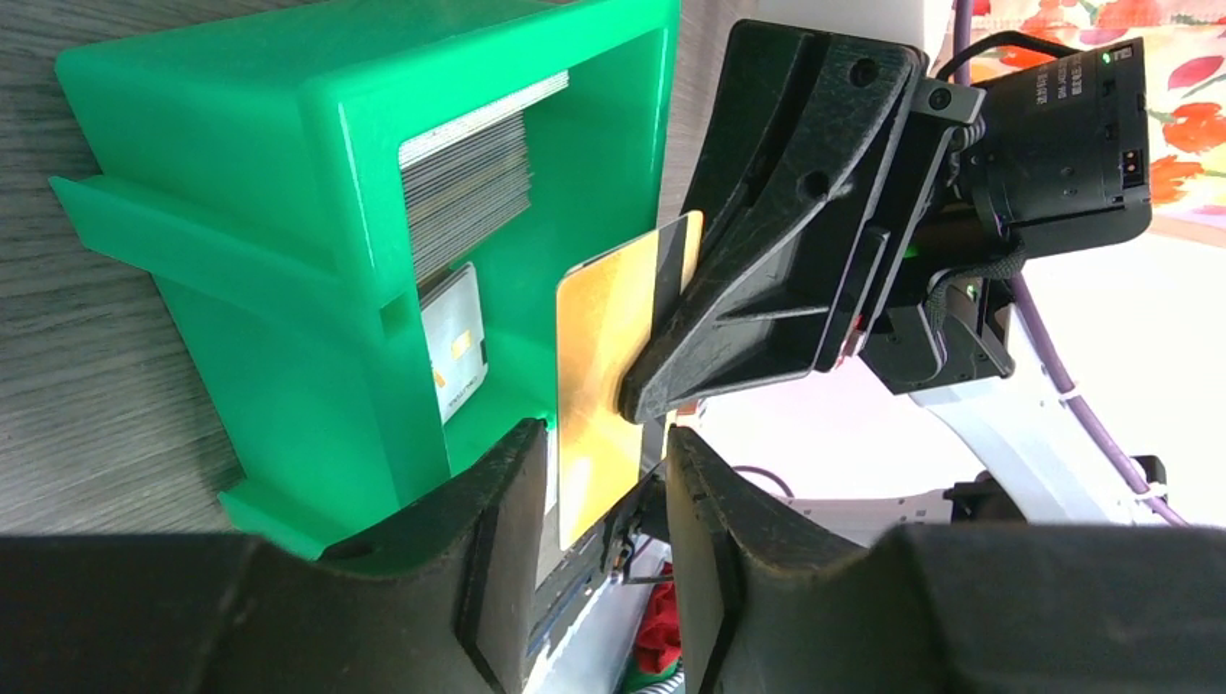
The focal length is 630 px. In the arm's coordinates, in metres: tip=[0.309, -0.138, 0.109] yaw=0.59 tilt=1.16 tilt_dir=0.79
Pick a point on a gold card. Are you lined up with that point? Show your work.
Gold card: at (607, 363)
Where the gripper would land if it went straight down: (577, 417)
Offset right in the picture ≈ 0.012 m
Offset up in the picture ≈ 0.009 m
Picture right, in the arm's axes = (cos(yaw), sin(yaw)) = (cos(0.59), sin(0.59)) = (0.831, 0.556)
Picture up, in the arm's axes = (-sin(yaw), cos(yaw)) = (-0.556, 0.831)
Move = offset right × picture right + offset up × picture up = 0.012 × (0.831, 0.556) + 0.009 × (-0.556, 0.831) = (0.005, 0.014) m
Goal = tip + move = (0.309, -0.138) + (0.005, 0.014) = (0.314, -0.124) m
Length of the move = √(0.005² + 0.014²) = 0.015 m
Lined up (within 0.02 m)? 0.015 < 0.02, so yes
